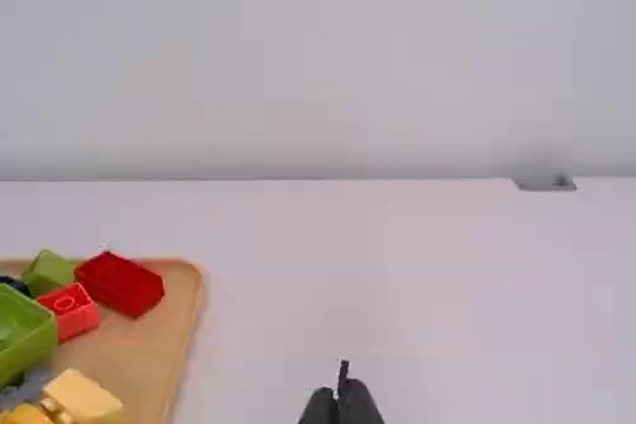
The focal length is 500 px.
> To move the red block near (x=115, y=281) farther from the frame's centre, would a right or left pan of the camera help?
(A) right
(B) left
A
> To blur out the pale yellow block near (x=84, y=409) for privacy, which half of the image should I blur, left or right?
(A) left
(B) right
A
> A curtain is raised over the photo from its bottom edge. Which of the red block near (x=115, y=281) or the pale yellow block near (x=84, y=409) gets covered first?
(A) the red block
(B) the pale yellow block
B
